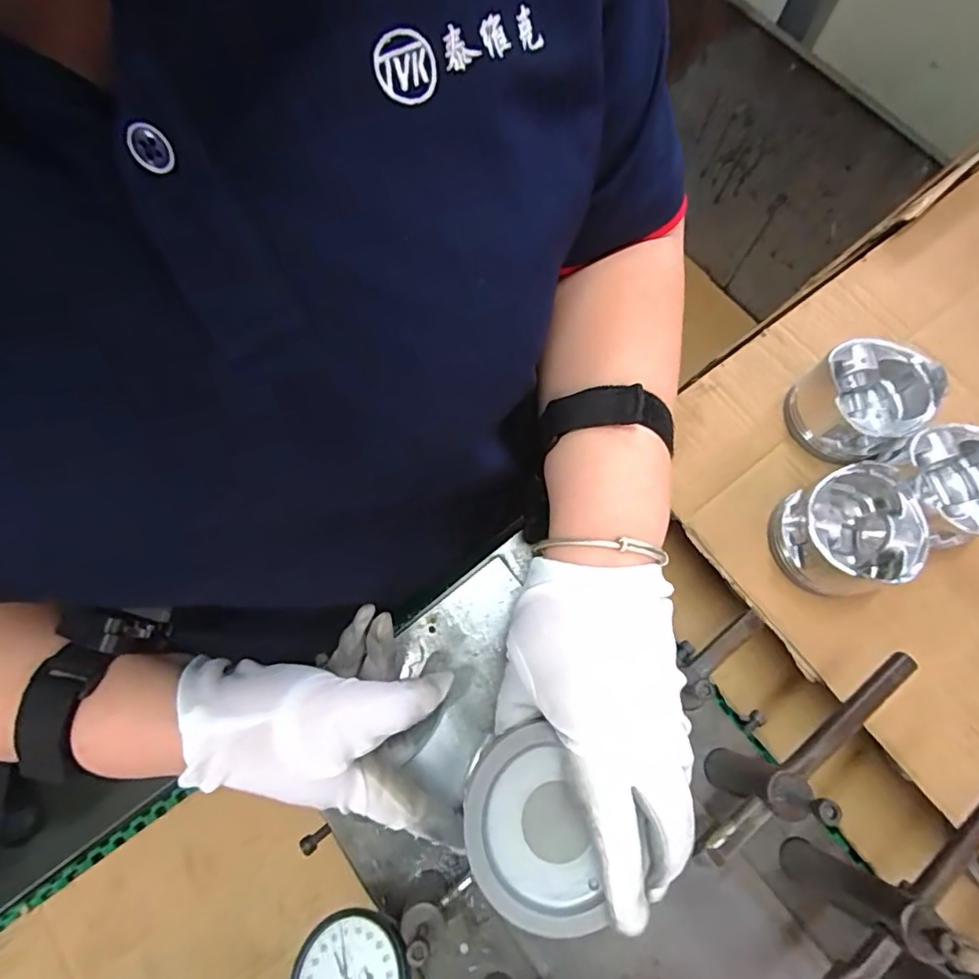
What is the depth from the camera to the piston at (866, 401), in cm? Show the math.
Edge pixels: (784, 400), (942, 400)
Physical size across the view ~ 12.3 cm
Size in the image = 942 - 784 = 158 px
Focal length ~ 550 px
Distance = focal length * physical size / size in the image = 550 * 12.3 / 158 = 42.8 cm
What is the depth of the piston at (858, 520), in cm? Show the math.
Edge pixels: (767, 532), (929, 532)
Physical size across the view ~ 11.9 cm
Size in the image = 929 - 767 = 162 px
Distance = focal length * physical size / size in the image = 550 * 11.9 / 162 = 40.4 cm
